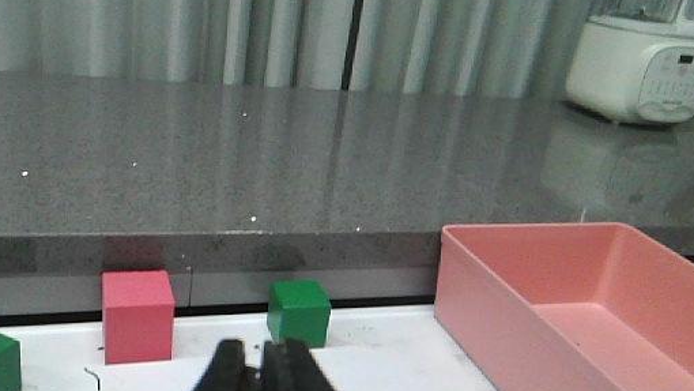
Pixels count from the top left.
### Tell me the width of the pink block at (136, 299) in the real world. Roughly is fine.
It measures about 6 centimetres.

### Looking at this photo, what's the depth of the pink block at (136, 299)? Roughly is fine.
The depth is 58 centimetres.

